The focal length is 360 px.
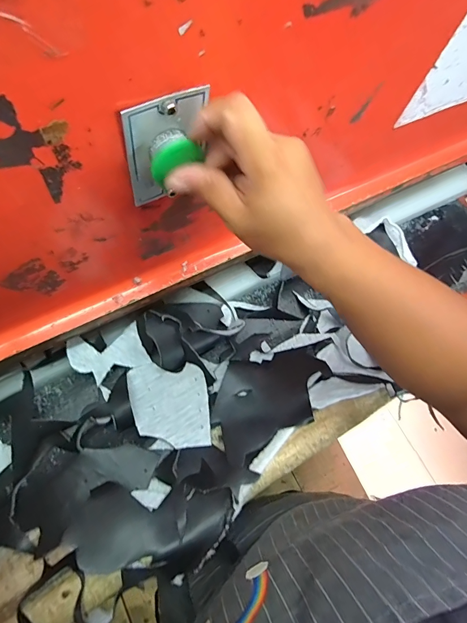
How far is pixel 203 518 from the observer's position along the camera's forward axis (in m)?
0.372

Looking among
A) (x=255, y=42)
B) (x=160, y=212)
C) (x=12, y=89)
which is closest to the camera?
(x=12, y=89)

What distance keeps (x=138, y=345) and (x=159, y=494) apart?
0.173 m

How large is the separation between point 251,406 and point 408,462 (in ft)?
5.105

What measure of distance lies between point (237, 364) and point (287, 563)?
0.881 feet

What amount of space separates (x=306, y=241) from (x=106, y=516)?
1.069 ft

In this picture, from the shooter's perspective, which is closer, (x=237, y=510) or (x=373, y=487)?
(x=237, y=510)

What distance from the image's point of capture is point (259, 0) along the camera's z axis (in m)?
0.201

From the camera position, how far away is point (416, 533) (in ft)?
0.728

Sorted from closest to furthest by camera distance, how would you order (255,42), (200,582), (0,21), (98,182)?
(0,21)
(255,42)
(98,182)
(200,582)

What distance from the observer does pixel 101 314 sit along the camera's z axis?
388 mm

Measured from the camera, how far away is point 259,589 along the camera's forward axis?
0.224 meters

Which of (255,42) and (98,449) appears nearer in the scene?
(255,42)

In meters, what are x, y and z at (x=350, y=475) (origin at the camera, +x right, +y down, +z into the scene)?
(0.411, 0.573, 1.271)

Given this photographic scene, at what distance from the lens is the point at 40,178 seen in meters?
0.227

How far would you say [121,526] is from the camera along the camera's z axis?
0.360 meters

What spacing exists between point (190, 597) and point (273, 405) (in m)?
0.249

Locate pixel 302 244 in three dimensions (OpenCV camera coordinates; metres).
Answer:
(0.048, -0.046, 0.252)

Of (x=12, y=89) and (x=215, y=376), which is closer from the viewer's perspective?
(x=12, y=89)

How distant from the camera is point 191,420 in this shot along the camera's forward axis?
43.5cm

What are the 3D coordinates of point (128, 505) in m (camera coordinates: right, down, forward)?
(-0.109, 0.201, 0.376)

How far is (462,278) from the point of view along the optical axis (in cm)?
58.1

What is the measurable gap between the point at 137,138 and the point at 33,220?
0.092m
